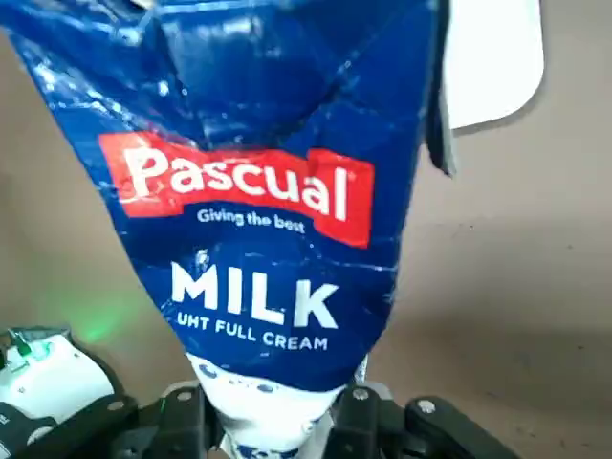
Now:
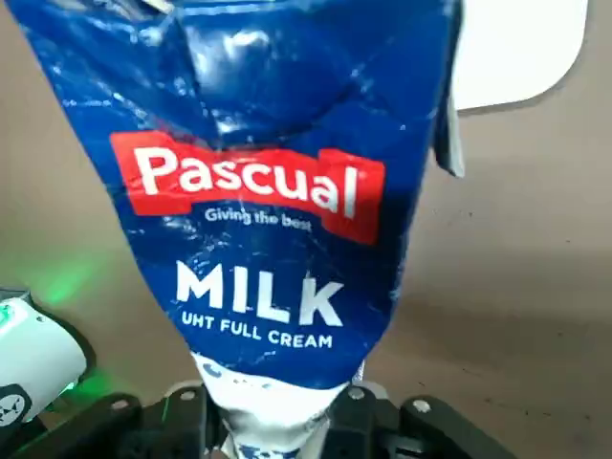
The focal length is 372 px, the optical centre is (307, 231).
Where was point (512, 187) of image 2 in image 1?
[505, 199]
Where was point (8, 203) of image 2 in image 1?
[60, 246]
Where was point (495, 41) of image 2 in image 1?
[469, 72]
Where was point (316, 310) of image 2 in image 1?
moved
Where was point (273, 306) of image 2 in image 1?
moved
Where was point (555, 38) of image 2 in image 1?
[517, 66]
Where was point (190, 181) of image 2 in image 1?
moved
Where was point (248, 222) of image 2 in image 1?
moved
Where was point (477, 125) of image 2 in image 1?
[465, 145]
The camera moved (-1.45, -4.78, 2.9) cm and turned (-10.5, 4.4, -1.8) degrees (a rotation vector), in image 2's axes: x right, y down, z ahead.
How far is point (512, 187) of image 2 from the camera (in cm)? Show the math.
In image 1: (505, 199)
Lens distortion: small
Without the rotation = (505, 199) rotated by (10.5, -4.4, 1.8) degrees = (477, 137)
Parallax in y = 137 - 187 = -50 px
Pixels from centre = 137 - 231 = -94 px
Depth = (focal length · move down - pixels from centre · move ahead) / parallax = (372 · (-4.78) - (-94) · 2.9) / (-50) = (-1778.16 - (-272.6)) / (-50) = -1505.56 / (-50) = 30.1 cm
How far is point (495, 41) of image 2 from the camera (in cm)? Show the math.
In image 1: (469, 72)
Lens distortion: small
Without the rotation = (469, 72) rotated by (10.5, -4.4, 1.8) degrees = (457, -4)
Parallax in y = -4 - 41 = -45 px
Pixels from centre = -4 - 231 = -235 px
Depth = (focal length · move down - pixels from centre · move ahead) / parallax = (372 · (-4.78) - (-235) · 2.9) / (-45) = (-1778.16 - (-681.5)) / (-45) = -1096.66 / (-45) = 24.4 cm
